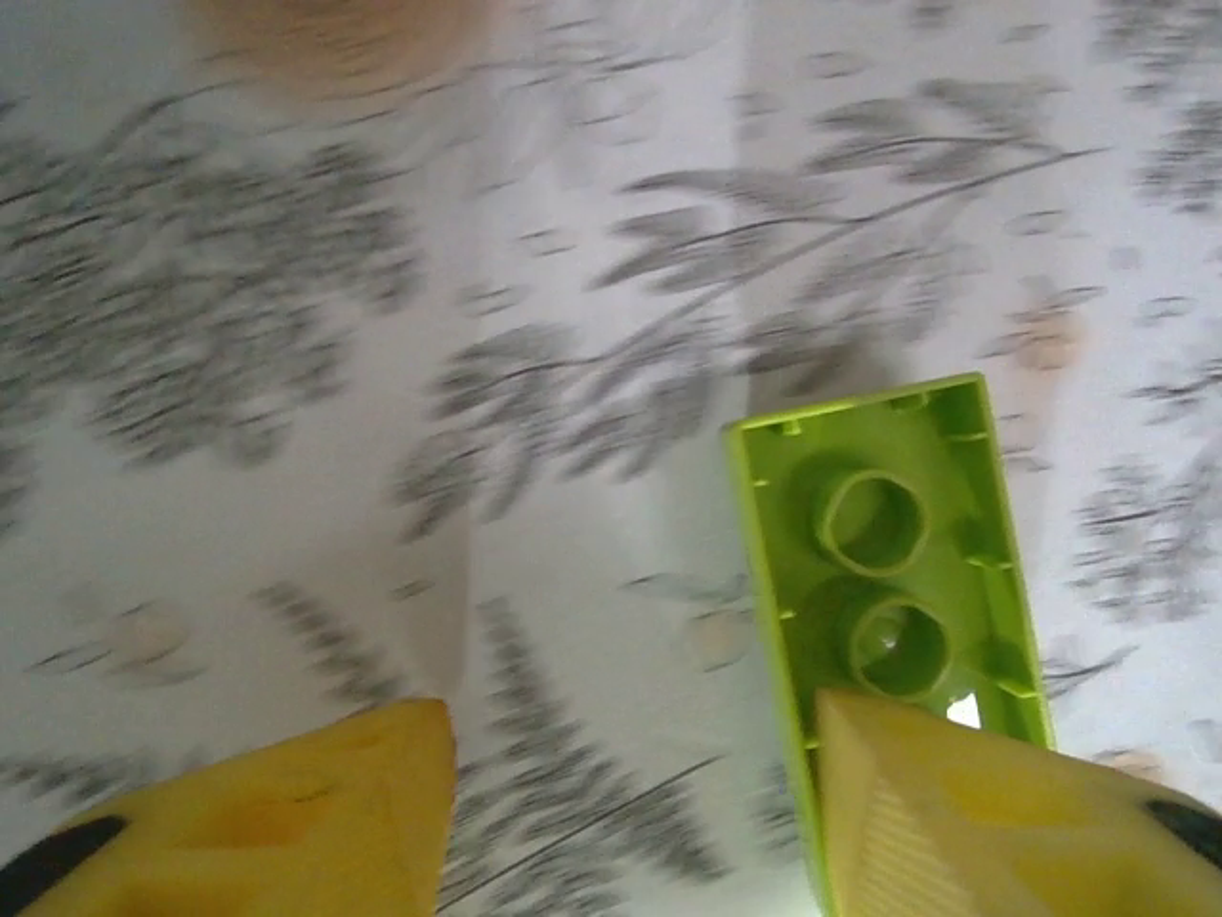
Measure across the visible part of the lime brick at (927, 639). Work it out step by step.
Actual size: about 3.4 cm
Edge pixels: (772, 669), (1030, 620)
Apparent size = sqrt((1030 - 772)^2 + (669 - 620)^2) = 263 px
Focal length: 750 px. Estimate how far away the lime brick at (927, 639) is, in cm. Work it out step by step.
Distance = focal length * actual size / apparent size = 750 * 3.4 / 263 = 9.7 cm
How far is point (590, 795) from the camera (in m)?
0.100
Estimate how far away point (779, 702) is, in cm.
9.3
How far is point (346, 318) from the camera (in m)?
0.097
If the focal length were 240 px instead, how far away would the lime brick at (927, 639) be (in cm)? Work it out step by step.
Distance = focal length * actual size / apparent size = 240 * 3.4 / 263 = 3.1 cm
